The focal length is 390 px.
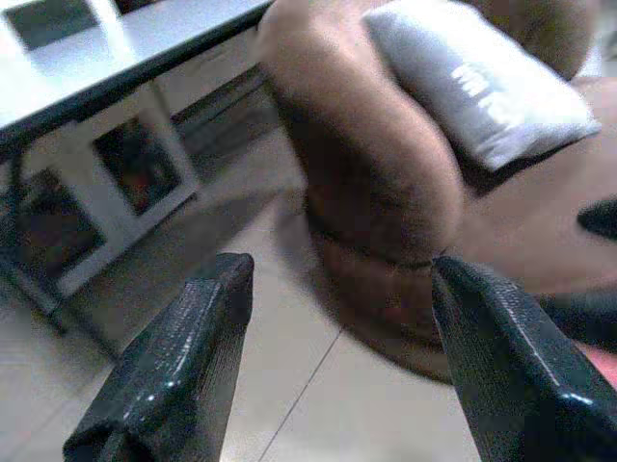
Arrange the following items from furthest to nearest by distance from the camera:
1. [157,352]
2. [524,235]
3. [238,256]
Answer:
[524,235]
[238,256]
[157,352]

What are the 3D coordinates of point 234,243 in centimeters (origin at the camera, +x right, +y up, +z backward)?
(-25.9, -4.2, -133.8)

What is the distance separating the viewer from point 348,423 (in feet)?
2.675

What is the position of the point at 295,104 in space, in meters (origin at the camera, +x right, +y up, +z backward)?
(-0.023, 0.186, -0.577)

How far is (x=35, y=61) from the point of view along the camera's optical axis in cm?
81.9

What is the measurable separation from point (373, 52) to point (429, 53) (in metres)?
0.109

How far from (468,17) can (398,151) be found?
447 mm

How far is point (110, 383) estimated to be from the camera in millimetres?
60

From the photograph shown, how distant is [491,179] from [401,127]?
0.912 ft

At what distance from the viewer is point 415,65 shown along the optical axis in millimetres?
725

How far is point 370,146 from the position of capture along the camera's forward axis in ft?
1.711

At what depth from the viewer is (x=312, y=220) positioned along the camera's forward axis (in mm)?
852

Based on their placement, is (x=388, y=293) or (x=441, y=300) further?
(x=388, y=293)

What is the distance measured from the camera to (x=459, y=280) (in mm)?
84

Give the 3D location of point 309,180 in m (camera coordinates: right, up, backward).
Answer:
(-0.002, 0.094, -0.724)

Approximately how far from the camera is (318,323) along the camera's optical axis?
1.020m

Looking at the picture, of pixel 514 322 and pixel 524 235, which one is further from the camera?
pixel 524 235

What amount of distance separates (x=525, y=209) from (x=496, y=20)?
55.2cm

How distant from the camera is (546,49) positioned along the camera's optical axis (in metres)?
0.931

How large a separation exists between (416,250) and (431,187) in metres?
0.114

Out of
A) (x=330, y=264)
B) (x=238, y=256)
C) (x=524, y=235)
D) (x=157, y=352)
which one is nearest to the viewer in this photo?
(x=157, y=352)

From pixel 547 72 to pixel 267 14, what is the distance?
1.690 ft

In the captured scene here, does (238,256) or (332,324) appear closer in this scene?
(238,256)
